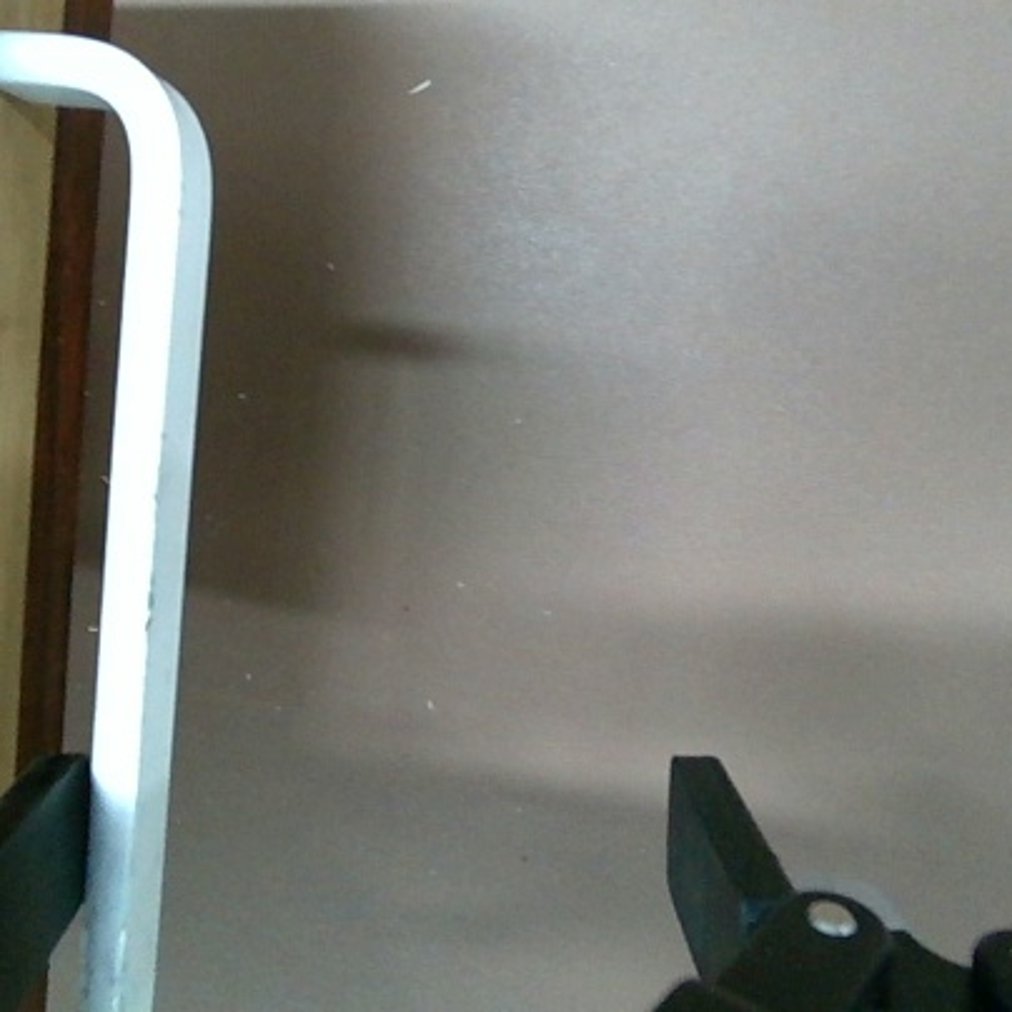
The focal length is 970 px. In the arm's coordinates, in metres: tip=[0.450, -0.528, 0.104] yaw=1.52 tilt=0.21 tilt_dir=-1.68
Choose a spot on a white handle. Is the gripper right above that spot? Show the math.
White handle: at (58, 71)
Going straight down, the gripper lands at: (498, 608)
Offset right in the picture ≈ -0.037 m
Offset up in the picture ≈ 0.114 m
Picture right, in the arm's axes = (cos(yaw), sin(yaw)) = (cos(1.52), sin(1.52)) = (0.051, 0.999)
Picture up, in the arm's axes = (-sin(yaw), cos(yaw)) = (-0.999, 0.051)
Move = offset right * picture right + offset up * picture up = -0.037 * (0.051, 0.999) + 0.114 * (-0.999, 0.051) = (-0.116, -0.031) m
New position = tip + move = (0.450, -0.528) + (-0.116, -0.031) = (0.334, -0.559) m
Length of the move = sqrt((-0.116)^2 + (-0.031)^2) = 0.120 m
Lined up (within 0.02 m)? 0.120 >= 0.02, so no
